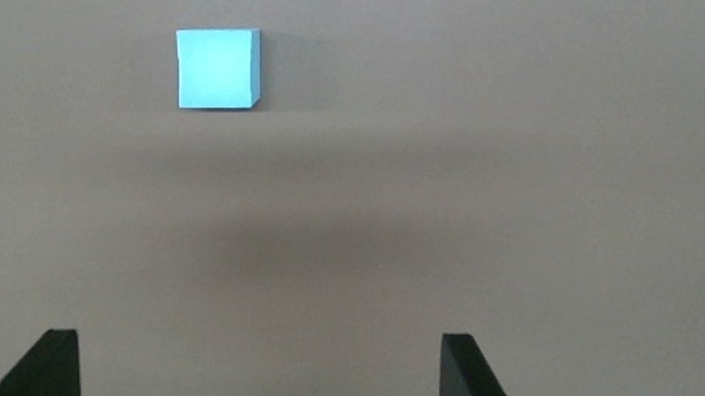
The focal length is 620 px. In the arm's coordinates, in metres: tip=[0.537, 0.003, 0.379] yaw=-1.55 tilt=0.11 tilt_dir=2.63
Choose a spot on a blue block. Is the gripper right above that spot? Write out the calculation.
Blue block: pixel (221, 59)
Where the gripper would land: (314, 102)
Error right in the picture ≈ -0.072 m
Error up in the picture ≈ 0.045 m
Picture right, in the arm's axes = (cos(yaw), sin(yaw)) = (cos(-1.55), sin(-1.55)) = (0.021, -1.000)
Picture up, in the arm's axes = (-sin(yaw), cos(yaw)) = (1.000, 0.021)
Move = error right × picture right + error up × picture up = -0.072 × (0.021, -1.000) + 0.045 × (1.000, 0.021) = (0.043, 0.073) m
Target = tip + move = (0.537, 0.003) + (0.043, 0.073) = (0.580, 0.076) m
Distance to move = √(0.043² + 0.073²) = 0.085 m
Lined up (within 0.02 m)? 0.085 ≥ 0.02, so no
